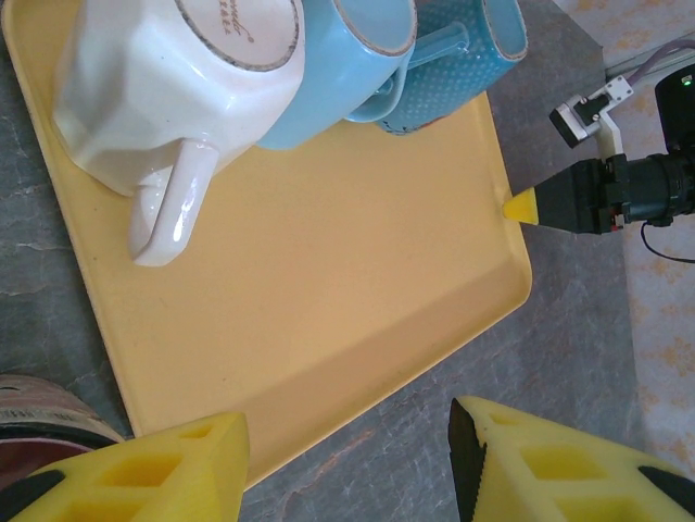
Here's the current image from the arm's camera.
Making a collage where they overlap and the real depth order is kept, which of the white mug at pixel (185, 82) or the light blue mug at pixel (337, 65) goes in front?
the white mug
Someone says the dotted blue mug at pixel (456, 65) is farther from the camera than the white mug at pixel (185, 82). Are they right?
yes
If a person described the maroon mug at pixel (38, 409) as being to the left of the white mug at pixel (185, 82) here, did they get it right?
yes
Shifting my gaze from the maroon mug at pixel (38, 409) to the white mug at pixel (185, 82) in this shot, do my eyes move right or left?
right
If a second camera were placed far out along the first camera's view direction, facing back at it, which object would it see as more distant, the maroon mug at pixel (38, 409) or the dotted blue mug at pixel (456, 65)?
the maroon mug
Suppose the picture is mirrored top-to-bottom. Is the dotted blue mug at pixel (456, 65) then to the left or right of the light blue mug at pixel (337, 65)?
right
